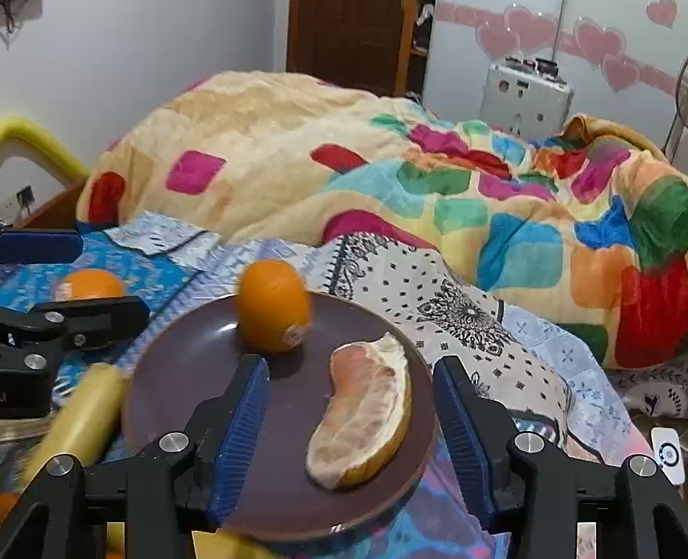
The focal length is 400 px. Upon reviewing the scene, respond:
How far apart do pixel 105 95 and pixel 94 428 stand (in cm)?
157.0

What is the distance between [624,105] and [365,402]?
2.10m

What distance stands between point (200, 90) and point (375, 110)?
39.6 cm

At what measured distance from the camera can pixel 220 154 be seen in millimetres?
617

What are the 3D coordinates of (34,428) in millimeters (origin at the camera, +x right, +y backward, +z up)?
(-215, -202, -105)

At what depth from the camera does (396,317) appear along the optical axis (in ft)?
1.25

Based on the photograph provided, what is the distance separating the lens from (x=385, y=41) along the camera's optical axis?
2.24 meters

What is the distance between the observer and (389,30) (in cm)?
219.3

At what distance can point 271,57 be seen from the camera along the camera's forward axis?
2.51 metres

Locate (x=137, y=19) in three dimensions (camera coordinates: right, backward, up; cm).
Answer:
(-87.7, -125.7, 108.8)

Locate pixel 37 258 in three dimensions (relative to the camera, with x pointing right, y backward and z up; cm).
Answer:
(-16.2, -16.5, 1.0)

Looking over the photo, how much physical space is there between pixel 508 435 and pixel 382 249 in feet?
1.22

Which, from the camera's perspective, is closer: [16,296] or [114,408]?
[114,408]

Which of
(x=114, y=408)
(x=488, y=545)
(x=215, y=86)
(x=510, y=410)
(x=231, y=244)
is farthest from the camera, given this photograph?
(x=215, y=86)

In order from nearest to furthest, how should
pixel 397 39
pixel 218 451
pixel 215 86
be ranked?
1. pixel 218 451
2. pixel 215 86
3. pixel 397 39

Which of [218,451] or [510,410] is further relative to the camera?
[510,410]

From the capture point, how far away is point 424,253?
1.464 feet

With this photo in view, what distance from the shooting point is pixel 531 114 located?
140.9 cm

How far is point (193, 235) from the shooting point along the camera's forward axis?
50.2 cm

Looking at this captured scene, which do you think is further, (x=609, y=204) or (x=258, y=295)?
(x=609, y=204)

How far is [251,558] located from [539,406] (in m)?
0.22

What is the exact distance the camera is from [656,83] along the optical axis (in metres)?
1.36

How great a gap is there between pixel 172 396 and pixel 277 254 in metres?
0.26
